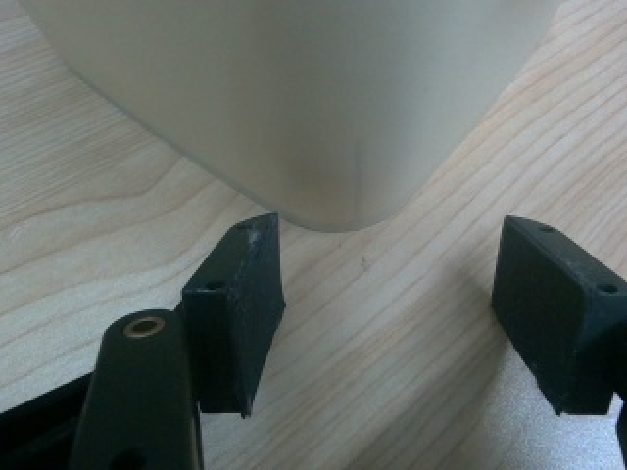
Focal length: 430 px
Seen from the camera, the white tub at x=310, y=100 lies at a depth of 0.075 metres.
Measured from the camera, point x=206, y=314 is 0.067 metres away.
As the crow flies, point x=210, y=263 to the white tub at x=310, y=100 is 0.033 metres.
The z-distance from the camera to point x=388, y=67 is 0.068 metres.
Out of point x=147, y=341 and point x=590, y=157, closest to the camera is point x=147, y=341.
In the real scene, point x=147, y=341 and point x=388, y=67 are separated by 0.056 metres, point to point.
